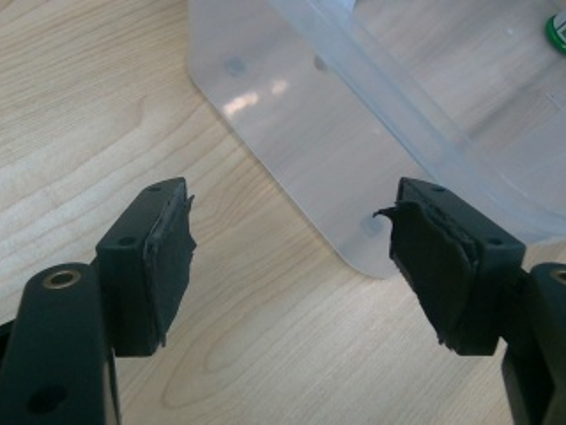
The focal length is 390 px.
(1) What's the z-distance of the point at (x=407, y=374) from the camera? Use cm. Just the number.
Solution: 19.0
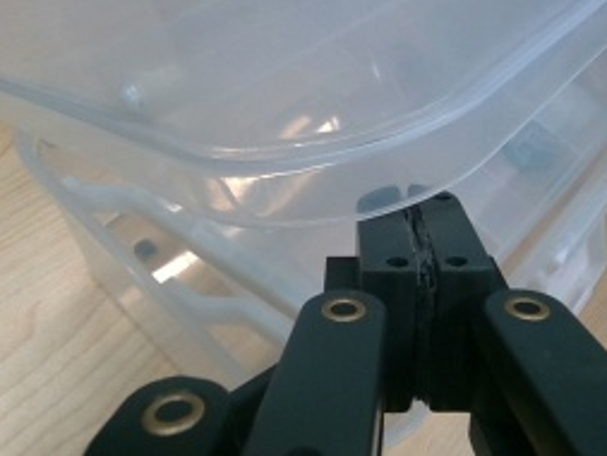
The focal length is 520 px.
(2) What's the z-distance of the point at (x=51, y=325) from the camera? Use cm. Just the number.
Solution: 26.9
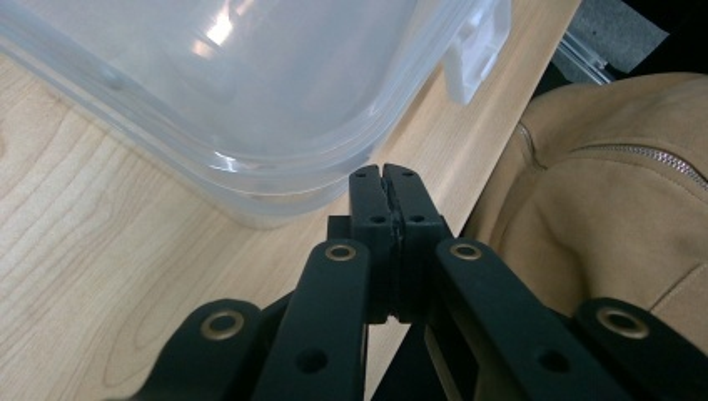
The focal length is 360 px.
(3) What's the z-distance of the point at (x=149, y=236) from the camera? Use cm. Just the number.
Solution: 20.3
